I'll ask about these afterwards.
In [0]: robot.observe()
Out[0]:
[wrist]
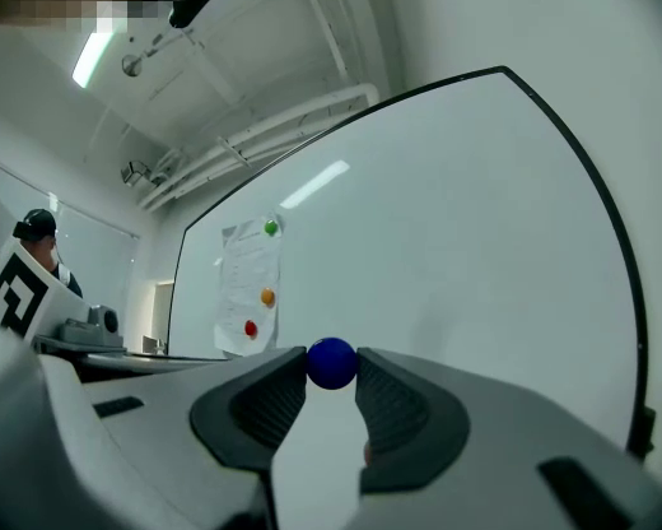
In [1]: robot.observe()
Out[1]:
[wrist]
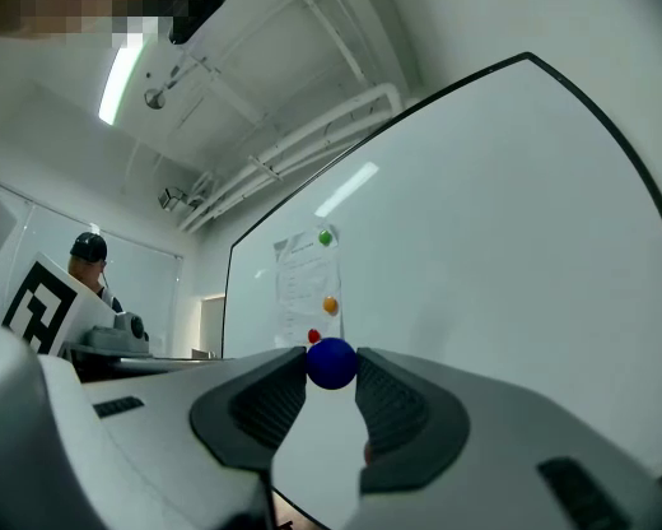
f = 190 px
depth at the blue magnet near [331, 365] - 0.11 m.
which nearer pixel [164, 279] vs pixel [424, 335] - Pixel [424, 335].
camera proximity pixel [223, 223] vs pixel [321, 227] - Pixel [321, 227].
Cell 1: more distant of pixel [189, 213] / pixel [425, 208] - Pixel [189, 213].
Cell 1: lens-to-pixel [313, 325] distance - 0.38 m.
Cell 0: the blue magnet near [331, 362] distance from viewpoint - 0.11 m.
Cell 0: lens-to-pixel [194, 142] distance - 2.10 m.
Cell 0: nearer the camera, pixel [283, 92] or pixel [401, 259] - Pixel [401, 259].
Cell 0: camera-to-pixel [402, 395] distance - 0.07 m.
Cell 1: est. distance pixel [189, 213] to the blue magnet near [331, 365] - 3.53 m.
